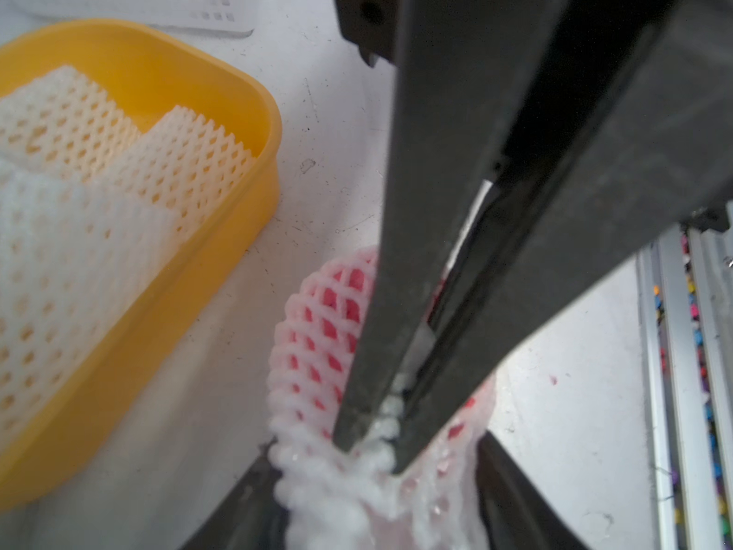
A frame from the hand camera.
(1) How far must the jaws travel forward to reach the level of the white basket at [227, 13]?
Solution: 28.5 cm
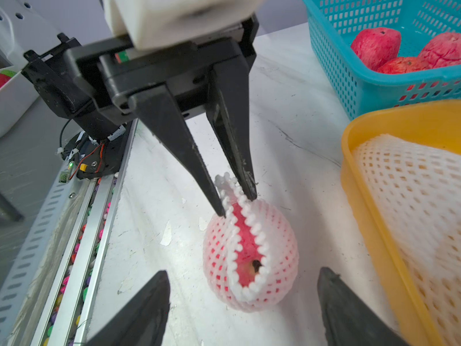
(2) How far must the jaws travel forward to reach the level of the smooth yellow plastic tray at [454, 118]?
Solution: 14.4 cm
